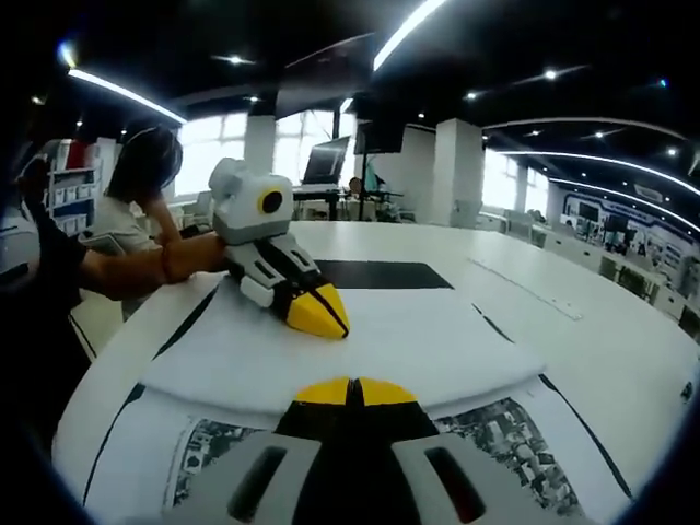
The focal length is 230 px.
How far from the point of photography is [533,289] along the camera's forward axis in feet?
1.04

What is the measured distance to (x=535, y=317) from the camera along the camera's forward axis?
0.23 m

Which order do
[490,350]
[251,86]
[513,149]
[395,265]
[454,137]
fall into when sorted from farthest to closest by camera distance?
[513,149] → [454,137] → [251,86] → [395,265] → [490,350]

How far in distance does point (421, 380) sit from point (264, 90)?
4.52 m

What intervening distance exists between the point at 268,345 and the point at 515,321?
26.3cm

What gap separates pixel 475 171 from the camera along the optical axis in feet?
12.81

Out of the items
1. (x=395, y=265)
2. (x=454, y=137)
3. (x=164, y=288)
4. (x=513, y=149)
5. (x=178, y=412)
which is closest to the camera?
(x=178, y=412)

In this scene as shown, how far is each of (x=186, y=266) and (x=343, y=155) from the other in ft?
2.65

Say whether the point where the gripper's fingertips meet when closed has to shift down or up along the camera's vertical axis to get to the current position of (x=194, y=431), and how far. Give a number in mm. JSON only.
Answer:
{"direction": "down", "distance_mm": 30}

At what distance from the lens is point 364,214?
2.29 meters

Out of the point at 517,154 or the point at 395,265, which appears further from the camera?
the point at 517,154

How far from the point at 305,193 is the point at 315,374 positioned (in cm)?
84.7

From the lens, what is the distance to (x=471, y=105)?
2.96m

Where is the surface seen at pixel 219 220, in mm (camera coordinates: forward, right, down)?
(195, -131, -49)

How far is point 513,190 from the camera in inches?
179.67

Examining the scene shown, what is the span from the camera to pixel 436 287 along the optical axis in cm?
30.8

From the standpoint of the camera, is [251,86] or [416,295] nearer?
[416,295]

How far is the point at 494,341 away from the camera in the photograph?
0.18 meters

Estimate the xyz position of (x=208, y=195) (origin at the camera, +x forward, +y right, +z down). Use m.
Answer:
(2.572, -1.974, -1.021)

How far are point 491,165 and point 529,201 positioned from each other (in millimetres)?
1600

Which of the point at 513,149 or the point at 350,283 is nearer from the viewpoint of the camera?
the point at 350,283

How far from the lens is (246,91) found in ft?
9.23

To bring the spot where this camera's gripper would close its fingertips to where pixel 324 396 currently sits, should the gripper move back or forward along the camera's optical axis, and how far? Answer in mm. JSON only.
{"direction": "back", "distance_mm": 43}

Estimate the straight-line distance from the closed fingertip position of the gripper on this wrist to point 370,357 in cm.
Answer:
3.8

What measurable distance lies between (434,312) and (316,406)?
0.19 m

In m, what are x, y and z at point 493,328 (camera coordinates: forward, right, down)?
(0.204, 0.147, 0.061)

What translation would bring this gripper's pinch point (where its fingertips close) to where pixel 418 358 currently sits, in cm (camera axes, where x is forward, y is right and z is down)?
(3.6, 3.8, 1.2)
